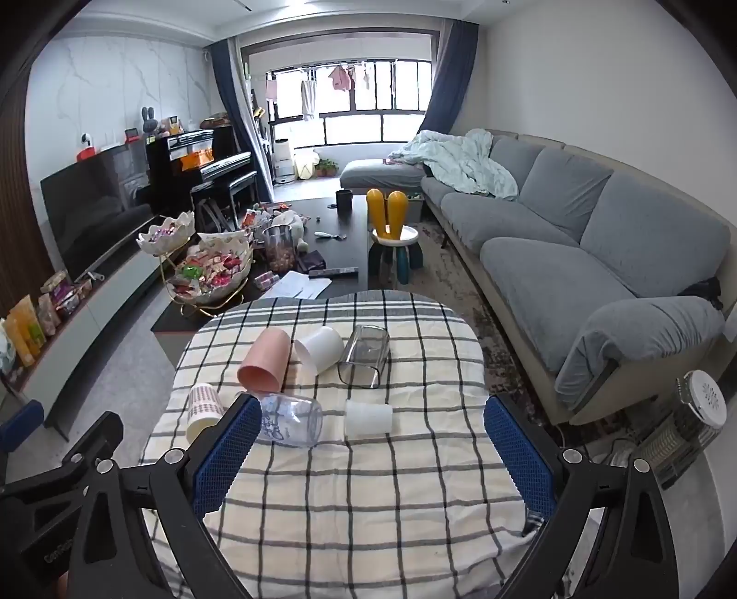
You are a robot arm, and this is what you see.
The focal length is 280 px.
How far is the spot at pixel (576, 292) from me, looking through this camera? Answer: It's 762 mm away.
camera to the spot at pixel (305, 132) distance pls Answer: About 3897 mm from the camera.
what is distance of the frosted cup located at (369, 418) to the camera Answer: It's roughly 359 mm from the lens.
